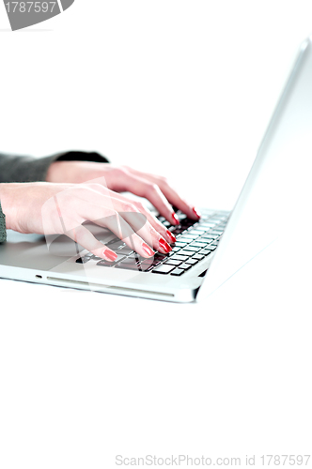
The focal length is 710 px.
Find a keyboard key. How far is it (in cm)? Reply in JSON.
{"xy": [110, 263], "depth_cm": 71.5}
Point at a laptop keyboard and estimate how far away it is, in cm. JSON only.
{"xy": [181, 249], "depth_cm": 76.4}
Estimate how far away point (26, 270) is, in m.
0.700
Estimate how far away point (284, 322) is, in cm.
66.4
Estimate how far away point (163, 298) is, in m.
0.656
